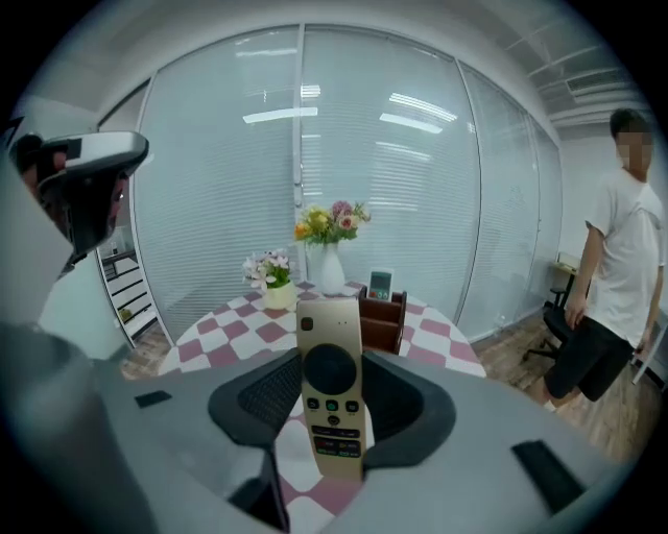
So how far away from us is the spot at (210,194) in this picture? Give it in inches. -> 23.6 in
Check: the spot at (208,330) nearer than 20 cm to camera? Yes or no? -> no
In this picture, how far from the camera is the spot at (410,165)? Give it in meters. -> 0.635 m
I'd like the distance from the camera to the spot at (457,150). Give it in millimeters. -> 605 mm
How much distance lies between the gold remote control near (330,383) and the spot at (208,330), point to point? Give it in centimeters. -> 47.3 cm
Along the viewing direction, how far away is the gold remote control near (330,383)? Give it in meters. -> 0.097 m
